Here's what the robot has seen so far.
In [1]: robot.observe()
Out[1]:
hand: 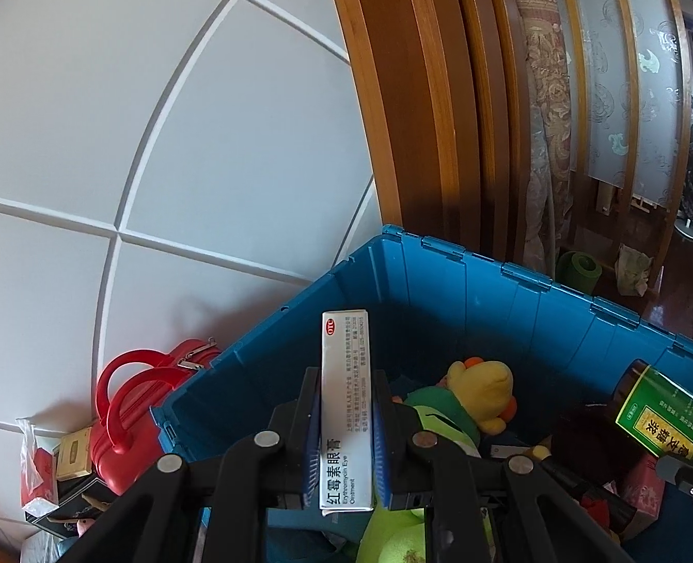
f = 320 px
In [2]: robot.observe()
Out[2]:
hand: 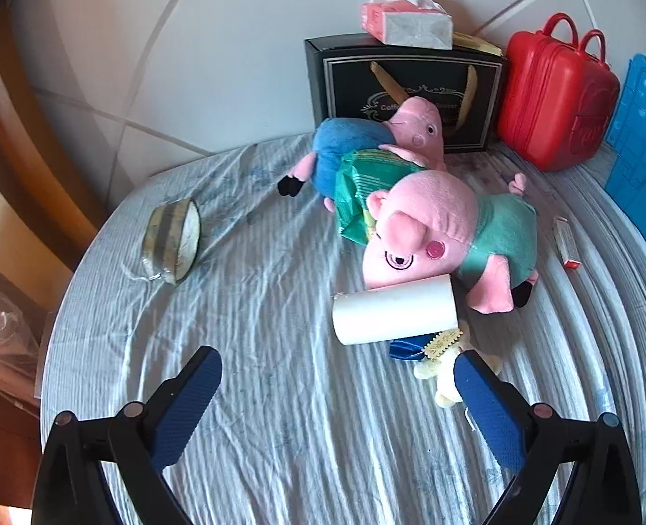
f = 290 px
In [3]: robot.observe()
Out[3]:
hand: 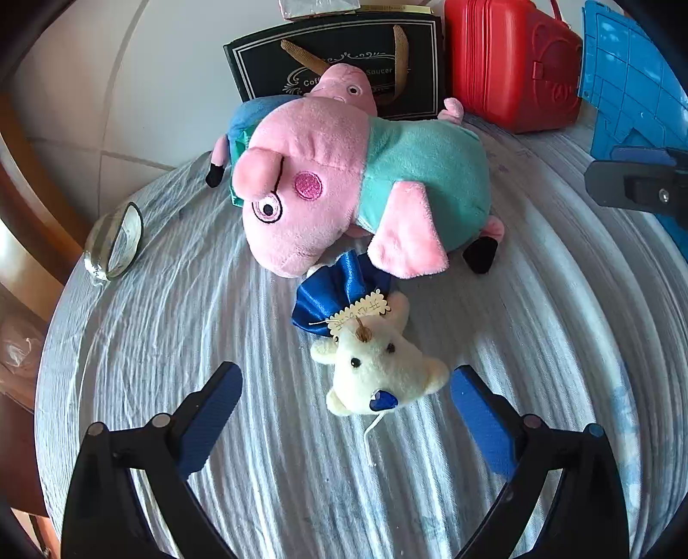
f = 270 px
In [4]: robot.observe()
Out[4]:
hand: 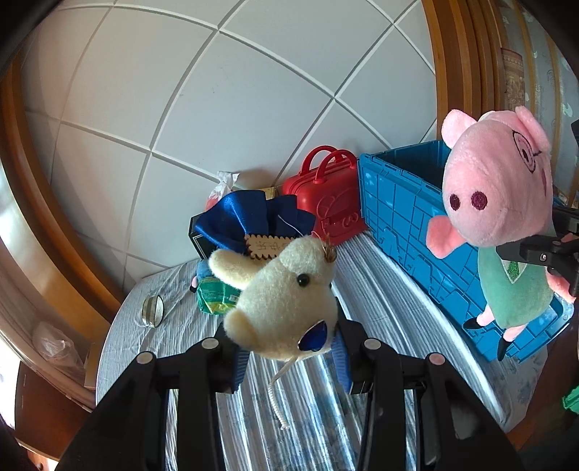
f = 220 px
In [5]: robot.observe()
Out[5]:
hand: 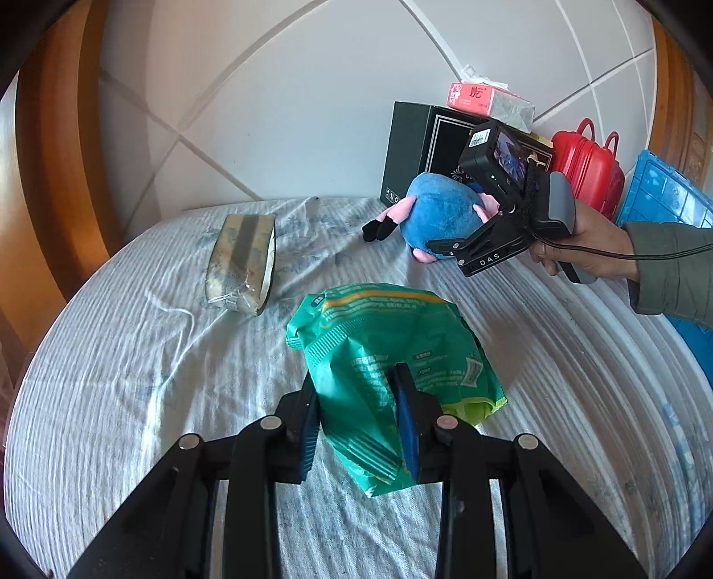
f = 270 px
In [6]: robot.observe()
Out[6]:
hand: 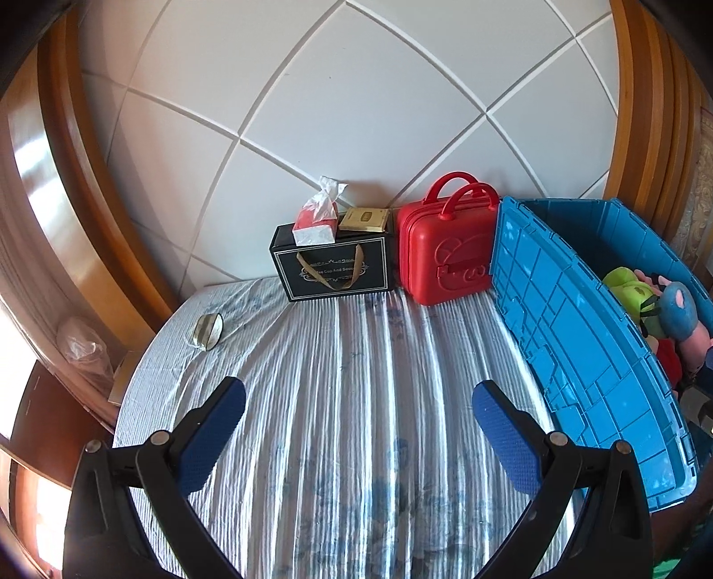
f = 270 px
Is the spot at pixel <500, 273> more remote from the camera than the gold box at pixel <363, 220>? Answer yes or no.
no

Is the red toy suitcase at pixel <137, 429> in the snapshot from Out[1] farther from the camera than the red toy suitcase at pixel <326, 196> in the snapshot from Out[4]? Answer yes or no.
no

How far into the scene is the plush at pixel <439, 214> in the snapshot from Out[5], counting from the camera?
about 28.6 cm

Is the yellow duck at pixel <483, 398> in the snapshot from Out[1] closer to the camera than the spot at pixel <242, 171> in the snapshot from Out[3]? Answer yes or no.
no

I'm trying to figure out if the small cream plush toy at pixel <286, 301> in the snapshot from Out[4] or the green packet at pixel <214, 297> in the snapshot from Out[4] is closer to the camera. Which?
the small cream plush toy

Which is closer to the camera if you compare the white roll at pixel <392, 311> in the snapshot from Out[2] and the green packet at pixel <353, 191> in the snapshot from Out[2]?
the white roll

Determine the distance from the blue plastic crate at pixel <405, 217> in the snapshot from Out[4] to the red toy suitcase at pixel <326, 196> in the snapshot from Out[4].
about 22.1 cm

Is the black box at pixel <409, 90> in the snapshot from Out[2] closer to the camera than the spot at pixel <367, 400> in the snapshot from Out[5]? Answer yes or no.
no

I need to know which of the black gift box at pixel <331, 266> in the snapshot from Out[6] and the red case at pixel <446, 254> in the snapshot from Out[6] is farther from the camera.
the black gift box

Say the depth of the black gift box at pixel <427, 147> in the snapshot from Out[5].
about 30.3 cm

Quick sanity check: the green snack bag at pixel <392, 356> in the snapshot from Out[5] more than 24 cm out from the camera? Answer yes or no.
no

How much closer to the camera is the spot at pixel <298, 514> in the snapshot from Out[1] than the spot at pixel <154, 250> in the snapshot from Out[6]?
53.1 cm

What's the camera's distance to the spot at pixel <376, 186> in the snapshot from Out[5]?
about 46.3 cm

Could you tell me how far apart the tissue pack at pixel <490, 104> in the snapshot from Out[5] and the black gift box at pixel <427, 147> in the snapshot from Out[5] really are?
about 11.1 cm

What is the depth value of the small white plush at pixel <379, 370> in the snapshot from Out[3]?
about 12.3 cm

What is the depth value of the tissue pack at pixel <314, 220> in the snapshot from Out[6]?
about 56.4 cm

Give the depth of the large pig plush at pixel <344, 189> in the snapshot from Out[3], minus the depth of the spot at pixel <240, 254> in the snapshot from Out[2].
-18.8 cm

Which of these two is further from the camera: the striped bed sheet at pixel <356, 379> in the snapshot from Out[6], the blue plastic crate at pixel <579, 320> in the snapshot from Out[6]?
the striped bed sheet

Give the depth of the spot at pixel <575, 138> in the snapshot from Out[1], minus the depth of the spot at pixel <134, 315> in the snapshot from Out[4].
23.9 cm

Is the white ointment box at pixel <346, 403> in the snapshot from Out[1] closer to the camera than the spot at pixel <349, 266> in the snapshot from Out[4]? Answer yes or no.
yes

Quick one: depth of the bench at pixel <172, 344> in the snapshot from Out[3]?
about 19.2 cm

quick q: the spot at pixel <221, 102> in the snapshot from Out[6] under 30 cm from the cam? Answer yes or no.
no

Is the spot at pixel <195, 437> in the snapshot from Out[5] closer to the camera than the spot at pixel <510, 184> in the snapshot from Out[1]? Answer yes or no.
yes

